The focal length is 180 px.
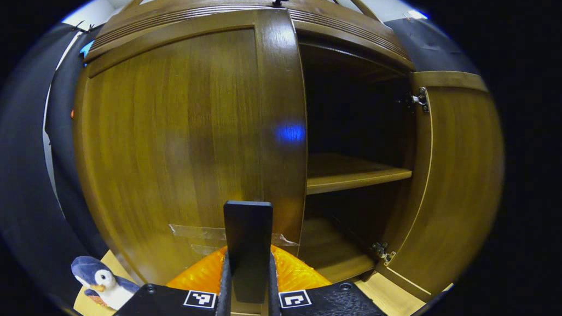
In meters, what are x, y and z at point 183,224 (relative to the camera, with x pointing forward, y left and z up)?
(0.147, 0.098, -0.078)

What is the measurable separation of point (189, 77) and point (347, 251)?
21.27 inches

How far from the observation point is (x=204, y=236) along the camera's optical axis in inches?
5.95

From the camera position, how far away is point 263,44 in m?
0.13

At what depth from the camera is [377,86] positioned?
33.6 cm

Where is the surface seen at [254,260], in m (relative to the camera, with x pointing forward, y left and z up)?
(0.109, 0.017, -0.087)

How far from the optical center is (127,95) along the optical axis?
112 millimetres

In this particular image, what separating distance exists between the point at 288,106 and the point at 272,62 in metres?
0.05

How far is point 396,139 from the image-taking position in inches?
12.25

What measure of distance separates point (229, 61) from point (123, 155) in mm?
147

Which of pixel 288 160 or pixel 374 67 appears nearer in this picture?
pixel 288 160

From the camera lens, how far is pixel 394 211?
12.47 inches

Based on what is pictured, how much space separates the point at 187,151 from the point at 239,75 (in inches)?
3.44

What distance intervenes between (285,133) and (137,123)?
14.1 cm

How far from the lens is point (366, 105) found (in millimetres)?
397

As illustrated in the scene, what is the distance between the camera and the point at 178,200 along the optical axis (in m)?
0.14

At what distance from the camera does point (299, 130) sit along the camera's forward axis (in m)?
0.15

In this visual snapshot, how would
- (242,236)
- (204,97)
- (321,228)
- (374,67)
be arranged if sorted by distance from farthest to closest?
(321,228)
(374,67)
(204,97)
(242,236)

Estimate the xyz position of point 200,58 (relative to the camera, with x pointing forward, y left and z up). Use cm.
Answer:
(12.1, 6.6, 10.4)

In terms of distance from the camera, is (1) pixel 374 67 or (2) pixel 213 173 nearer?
(2) pixel 213 173

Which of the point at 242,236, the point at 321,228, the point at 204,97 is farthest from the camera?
the point at 321,228

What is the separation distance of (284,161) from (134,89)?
0.17m

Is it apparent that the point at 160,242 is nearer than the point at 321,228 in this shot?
Yes
